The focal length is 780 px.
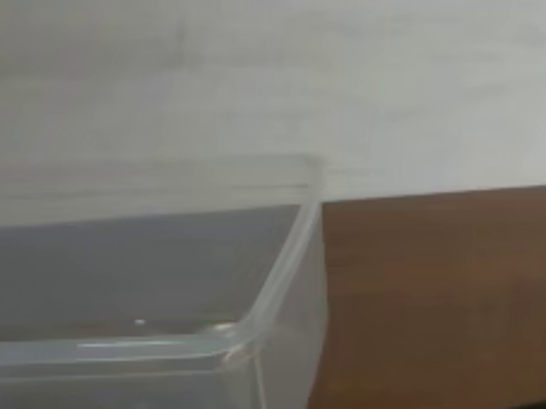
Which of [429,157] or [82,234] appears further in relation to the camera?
[429,157]

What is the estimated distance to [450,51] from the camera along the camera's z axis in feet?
1.899

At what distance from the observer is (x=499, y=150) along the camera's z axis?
0.601 metres

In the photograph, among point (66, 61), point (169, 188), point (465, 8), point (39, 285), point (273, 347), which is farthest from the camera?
point (66, 61)

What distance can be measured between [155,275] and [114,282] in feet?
0.086

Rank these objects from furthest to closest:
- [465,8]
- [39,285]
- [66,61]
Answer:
[66,61] → [465,8] → [39,285]

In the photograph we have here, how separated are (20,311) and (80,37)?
20.8 centimetres

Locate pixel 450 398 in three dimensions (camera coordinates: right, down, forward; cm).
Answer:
(8.9, 9.8, 38.2)

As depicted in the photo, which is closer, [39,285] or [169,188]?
[169,188]

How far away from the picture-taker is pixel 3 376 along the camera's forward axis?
31.5cm

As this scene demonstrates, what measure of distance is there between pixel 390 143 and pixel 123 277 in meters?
0.231

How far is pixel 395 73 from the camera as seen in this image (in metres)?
0.592

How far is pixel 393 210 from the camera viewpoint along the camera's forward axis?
0.603m

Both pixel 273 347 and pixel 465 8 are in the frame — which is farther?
pixel 465 8

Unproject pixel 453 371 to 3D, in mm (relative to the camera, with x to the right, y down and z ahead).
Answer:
(94, 88, 401)

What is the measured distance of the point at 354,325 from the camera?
1.516 feet

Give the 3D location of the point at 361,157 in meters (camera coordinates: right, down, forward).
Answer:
(0.070, -0.037, 0.622)

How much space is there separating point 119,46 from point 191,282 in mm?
210

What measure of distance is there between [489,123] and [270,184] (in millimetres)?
234

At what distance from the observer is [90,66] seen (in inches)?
24.58

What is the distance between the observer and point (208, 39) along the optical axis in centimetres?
60.3

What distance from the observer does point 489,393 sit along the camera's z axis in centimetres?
38.0

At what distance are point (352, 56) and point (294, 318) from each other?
308 millimetres
